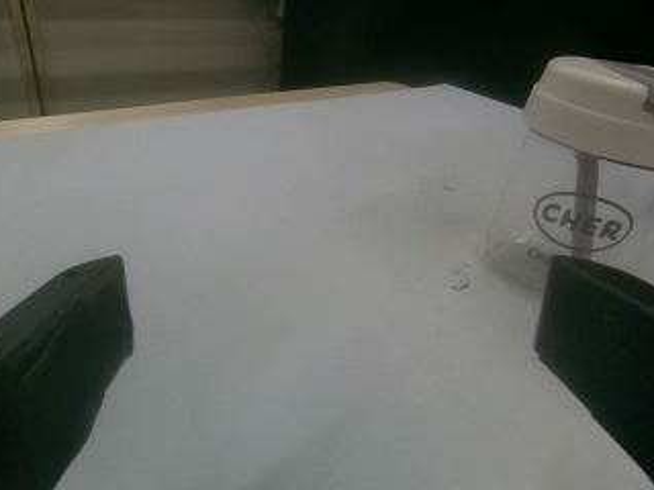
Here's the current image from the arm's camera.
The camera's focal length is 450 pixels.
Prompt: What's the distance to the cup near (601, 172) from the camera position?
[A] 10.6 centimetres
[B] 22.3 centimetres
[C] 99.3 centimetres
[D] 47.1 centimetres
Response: B

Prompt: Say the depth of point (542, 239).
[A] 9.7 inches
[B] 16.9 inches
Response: A

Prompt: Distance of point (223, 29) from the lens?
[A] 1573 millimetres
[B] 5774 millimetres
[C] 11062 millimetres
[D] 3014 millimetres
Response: A

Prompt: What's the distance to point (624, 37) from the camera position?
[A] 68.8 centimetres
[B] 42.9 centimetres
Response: A

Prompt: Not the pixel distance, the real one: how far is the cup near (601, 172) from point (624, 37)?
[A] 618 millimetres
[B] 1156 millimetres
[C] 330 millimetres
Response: A

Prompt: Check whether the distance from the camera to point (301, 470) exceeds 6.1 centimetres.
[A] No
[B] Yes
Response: B

